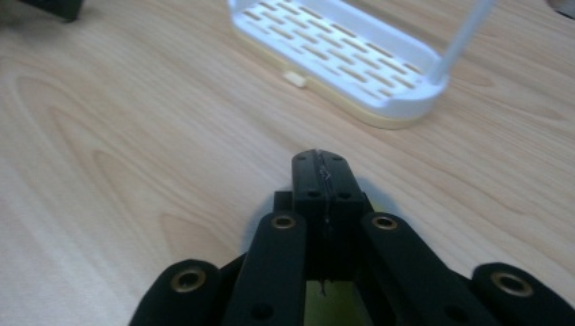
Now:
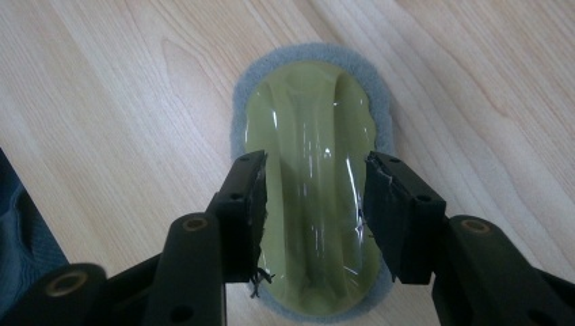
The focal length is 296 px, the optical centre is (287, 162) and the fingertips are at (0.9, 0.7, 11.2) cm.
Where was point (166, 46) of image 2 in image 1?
[166, 222]
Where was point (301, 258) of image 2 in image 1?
out of view
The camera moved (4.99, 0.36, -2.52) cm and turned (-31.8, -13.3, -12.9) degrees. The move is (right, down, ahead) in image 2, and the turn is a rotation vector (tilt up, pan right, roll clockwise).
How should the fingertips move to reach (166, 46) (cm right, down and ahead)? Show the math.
In image 1: (166, 222)
Lens distortion: small
With the camera's turn undone = (166, 222) rotated by (31.8, 13.3, 12.9) degrees = (245, 33)
Parallax in x = 245 − 166 = 79 px
Pixels from centre = 245 − 287 = -42 px
Depth = (focal length × move right − pixels from centre × move ahead) / parallax = (296 × 4.99 − (-42) × (-2.52)) / 79 = (1477.04 − 105.84) / 79 = 1371.2 / 79 = 17.4 cm
Right of the camera = (x − centre x) × depth / focal length = (166 − 287) × 17.4 / 296 = -7.1 cm
Down from the camera = (y − centre y) × depth / focal length = (46 − 162) × 17.4 / 296 = -6.8 cm
Offset = (right, down, depth) − fingertips = (-7.1, -6.8, 17.4) − (0.9, 0.7, 11.2) = (-8.0, -7.5, 6.2) cm
Would the fingertips close on that exact spot? no
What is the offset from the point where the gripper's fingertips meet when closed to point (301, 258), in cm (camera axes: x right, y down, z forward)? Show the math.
In image 1: out of view, so can't triangulate
Depth ≈ 12.3 cm
Right of the camera = (x − centre x) × depth / focal length = (301 − 287) × 12.3 / 296 = 0.6 cm
Down from the camera = (y − centre y) × depth / focal length = (258 − 162) × 12.3 / 296 = 4.0 cm
Offset = (right, down, depth) − fingertips = (0.6, 4.0, 12.3) − (0.9, 0.7, 11.2) = (-0.3, 3.3, 1.1) cm
Would the fingertips close on that exact spot? no
